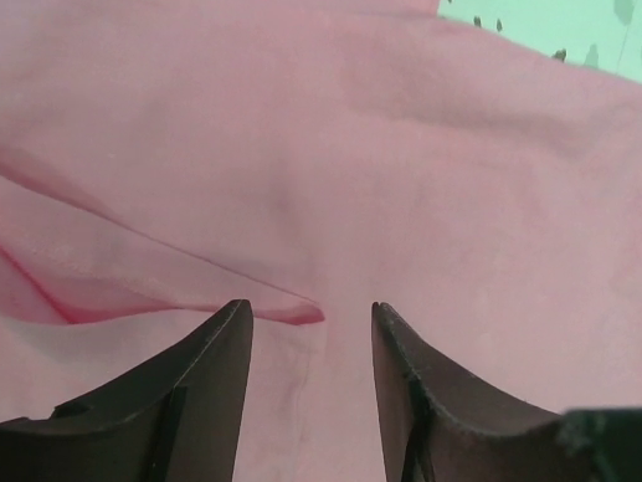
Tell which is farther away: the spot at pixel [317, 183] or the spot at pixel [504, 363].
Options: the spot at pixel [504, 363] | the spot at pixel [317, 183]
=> the spot at pixel [504, 363]
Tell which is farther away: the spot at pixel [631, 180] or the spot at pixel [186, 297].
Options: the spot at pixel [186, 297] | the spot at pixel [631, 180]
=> the spot at pixel [631, 180]
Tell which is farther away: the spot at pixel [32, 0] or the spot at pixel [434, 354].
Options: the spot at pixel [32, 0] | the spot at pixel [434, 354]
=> the spot at pixel [32, 0]
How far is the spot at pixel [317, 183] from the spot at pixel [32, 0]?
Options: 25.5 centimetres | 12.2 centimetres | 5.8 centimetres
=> 12.2 centimetres
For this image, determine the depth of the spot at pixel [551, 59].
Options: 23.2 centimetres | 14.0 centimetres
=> 23.2 centimetres
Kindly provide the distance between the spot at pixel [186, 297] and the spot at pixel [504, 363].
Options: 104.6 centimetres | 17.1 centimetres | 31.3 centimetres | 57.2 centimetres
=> 17.1 centimetres
